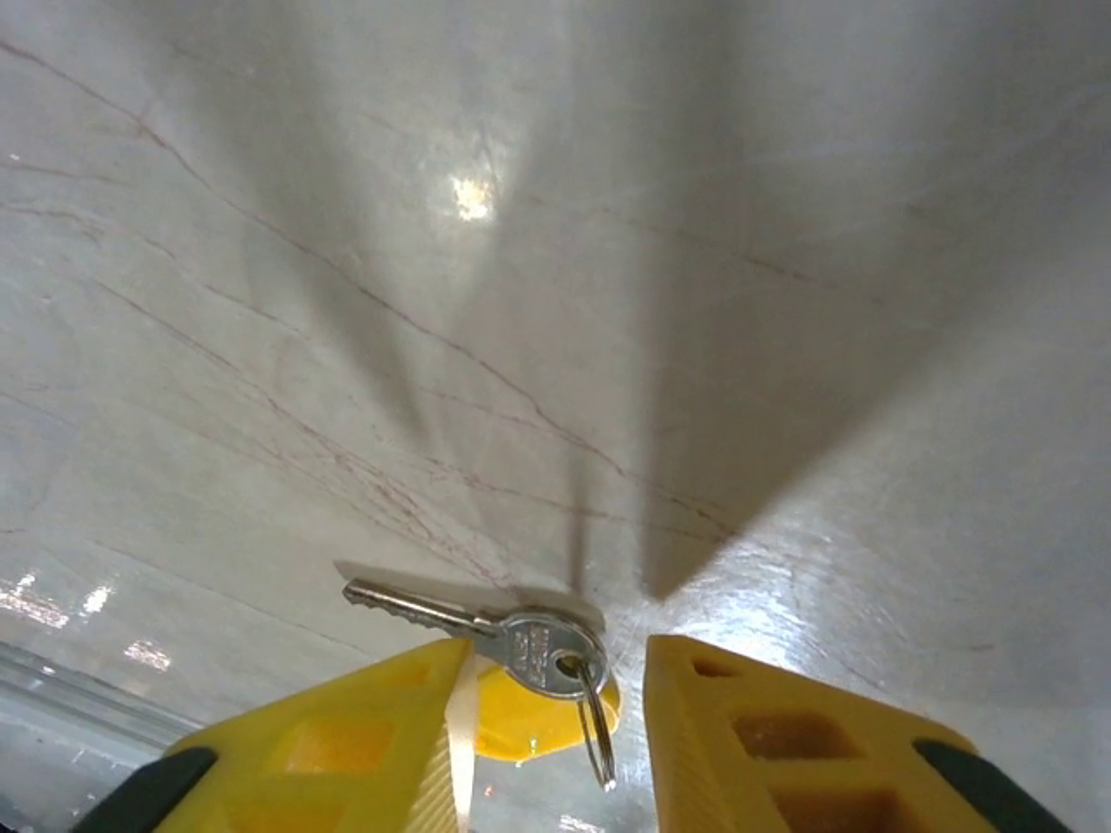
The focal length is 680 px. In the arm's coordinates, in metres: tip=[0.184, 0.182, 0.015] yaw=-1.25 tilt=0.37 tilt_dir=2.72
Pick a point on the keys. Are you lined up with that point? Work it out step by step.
Keys: at (523, 646)
Spot straight below the gripper: (568, 637)
Gap right in the image ≈ -0.007 m
Gap up in the image ≈ -0.005 m
Image right, in the arm's axes = (cos(yaw), sin(yaw)) = (cos(-1.25), sin(-1.25)) = (0.315, -0.949)
Image up, in the arm's axes = (-sin(yaw), cos(yaw)) = (0.949, 0.315)
Move = gap right × image right + gap up × image up = -0.007 × (0.315, -0.949) + (-0.005) × (0.949, 0.315) = (-0.007, 0.005) m
Goal = tip + move = (0.184, 0.182) + (-0.007, 0.005) = (0.177, 0.187) m
Length of the move = √((-0.007)² + 0.005²) = 0.009 m
Lined up (within 0.02 m)? 0.009 < 0.02, so yes
